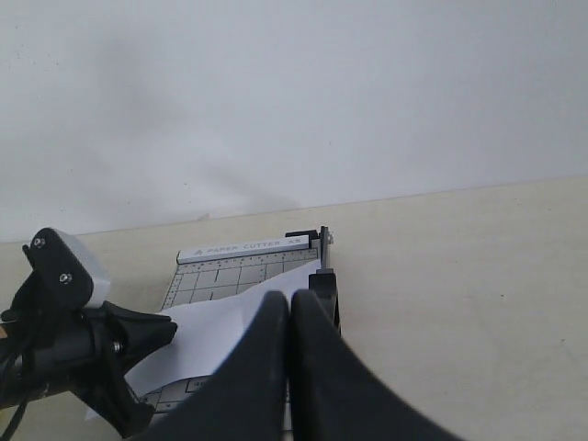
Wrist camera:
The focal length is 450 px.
farther from viewpoint the spot at (137, 161) vs the spot at (384, 45) = the spot at (137, 161)
greater camera distance (the spot at (51, 242), the spot at (476, 113)) = the spot at (476, 113)
spatial distance the spot at (548, 90) to the spot at (73, 384) = 60.3 centimetres
d(the spot at (476, 113), the spot at (384, 45)) = 15.4 centimetres
farthest of the spot at (73, 384) and the spot at (548, 90) = the spot at (548, 90)
